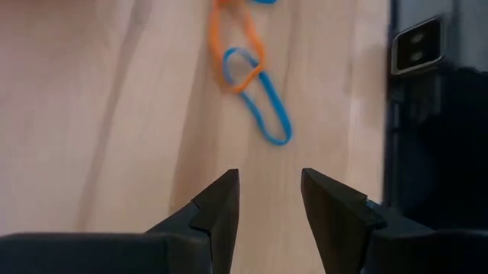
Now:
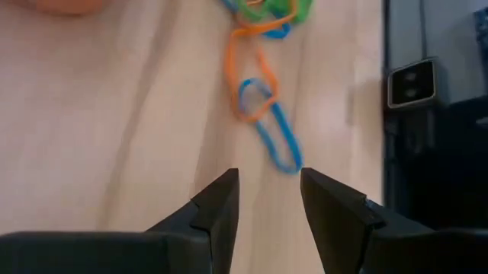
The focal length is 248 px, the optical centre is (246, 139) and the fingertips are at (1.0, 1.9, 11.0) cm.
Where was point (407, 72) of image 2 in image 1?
[413, 34]
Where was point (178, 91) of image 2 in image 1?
[161, 63]
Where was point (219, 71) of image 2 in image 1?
[203, 39]
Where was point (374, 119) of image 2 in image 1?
[375, 87]
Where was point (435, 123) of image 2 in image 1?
[442, 88]
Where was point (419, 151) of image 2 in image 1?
[425, 118]
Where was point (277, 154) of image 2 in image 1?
[265, 126]
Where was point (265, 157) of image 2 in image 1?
[253, 129]
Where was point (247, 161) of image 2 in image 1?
[234, 133]
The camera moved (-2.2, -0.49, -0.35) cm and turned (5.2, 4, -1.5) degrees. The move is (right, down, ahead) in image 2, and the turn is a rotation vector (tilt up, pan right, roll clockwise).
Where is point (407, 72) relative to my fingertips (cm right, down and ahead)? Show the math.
Same point in image 1: (413, 34)
Lens distortion: small
Without the rotation = (413, 34) rotated by (-5.2, -4, 1.5) degrees = (386, 67)
Disparity in x = 386 - 407 = -21 px
Pixels from centre = 386 - 246 = 140 px
Depth = (focal length * move right - pixels from centre * move ahead) / disparity = (248 * (-2.2) - 140 * (-0.35)) / (-21) = (-545.6 - (-49)) / (-21) = -496.6 / (-21) = 23.6 cm
Right of the camera ≈ 15.5 cm
Down from the camera ≈ -6.5 cm
Offset = (right, down, depth) - fingertips = (15.5, -6.5, 23.6) - (1.0, 1.9, 11.0) = (14.5, -8.4, 12.6) cm
Is that point where the fingertips would close? no
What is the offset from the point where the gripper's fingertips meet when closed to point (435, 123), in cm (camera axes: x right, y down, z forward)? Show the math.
Same point in image 1: (442, 88)
Lens distortion: small
Without the rotation = (442, 88) rotated by (-5.2, -4, 1.5) degrees = (414, 118)
Disparity in x = 414 - 435 = -21 px
Pixels from centre = 414 - 246 = 168 px
Depth = (focal length * move right - pixels from centre * move ahead) / disparity = (248 * (-2.2) - 168 * (-0.35)) / (-21) = (-545.6 - (-58.8)) / (-21) = -486.8 / (-21) = 23.2 cm
Right of the camera ≈ 17.9 cm
Down from the camera ≈ -1.5 cm
Offset = (right, down, depth) - fingertips = (17.9, -1.5, 23.2) - (1.0, 1.9, 11.0) = (16.9, -3.4, 12.2) cm
Is that point where the fingertips would close? no
